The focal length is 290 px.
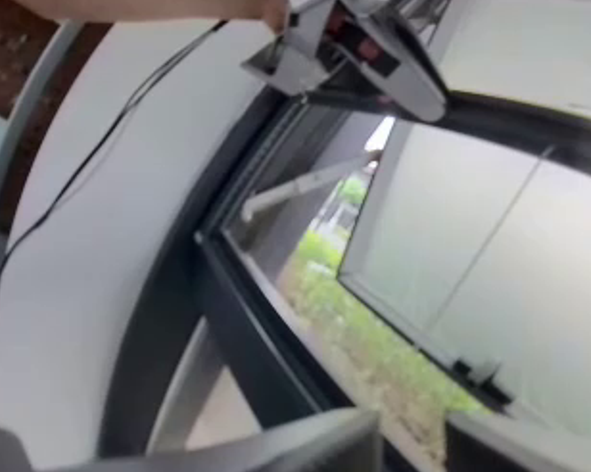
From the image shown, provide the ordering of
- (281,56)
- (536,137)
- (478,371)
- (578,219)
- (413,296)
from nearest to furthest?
1. (536,137)
2. (281,56)
3. (578,219)
4. (478,371)
5. (413,296)

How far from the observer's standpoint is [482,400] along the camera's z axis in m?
0.34

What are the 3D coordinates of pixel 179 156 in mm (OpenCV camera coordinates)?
(-196, -131, 501)

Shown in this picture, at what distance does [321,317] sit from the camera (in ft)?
7.23

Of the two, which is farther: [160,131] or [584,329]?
[160,131]

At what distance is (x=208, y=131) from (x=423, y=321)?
0.52 meters

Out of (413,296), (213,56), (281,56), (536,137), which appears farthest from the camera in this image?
(413,296)

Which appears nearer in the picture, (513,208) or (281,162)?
(513,208)

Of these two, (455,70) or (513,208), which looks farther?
(455,70)

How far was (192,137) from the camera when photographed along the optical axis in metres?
0.50

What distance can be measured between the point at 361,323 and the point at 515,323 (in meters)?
1.65

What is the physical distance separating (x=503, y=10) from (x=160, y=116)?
65.8cm

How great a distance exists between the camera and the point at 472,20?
0.47 m

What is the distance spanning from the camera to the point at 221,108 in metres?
0.50

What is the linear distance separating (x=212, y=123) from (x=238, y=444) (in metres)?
0.51

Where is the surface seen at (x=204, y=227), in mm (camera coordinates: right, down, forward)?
(-150, -15, 499)

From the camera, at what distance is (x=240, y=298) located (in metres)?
0.35

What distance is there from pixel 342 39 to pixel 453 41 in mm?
491

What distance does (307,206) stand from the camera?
0.65m

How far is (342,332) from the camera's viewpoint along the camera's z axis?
2.04 metres

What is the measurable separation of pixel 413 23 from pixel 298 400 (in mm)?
667

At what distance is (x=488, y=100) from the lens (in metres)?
0.20

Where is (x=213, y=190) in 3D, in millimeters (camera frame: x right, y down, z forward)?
(-138, -75, 510)
